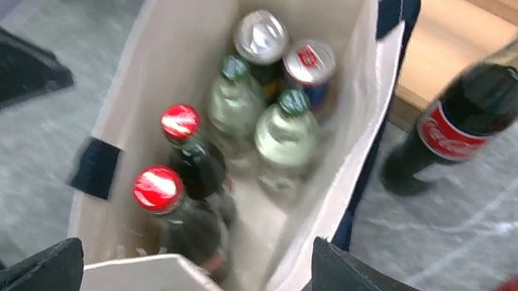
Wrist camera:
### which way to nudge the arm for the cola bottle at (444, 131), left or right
right

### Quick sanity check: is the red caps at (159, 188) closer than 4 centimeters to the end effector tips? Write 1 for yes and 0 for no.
0

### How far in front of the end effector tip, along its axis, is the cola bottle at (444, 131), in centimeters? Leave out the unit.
18.8

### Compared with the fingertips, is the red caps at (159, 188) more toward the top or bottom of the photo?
top

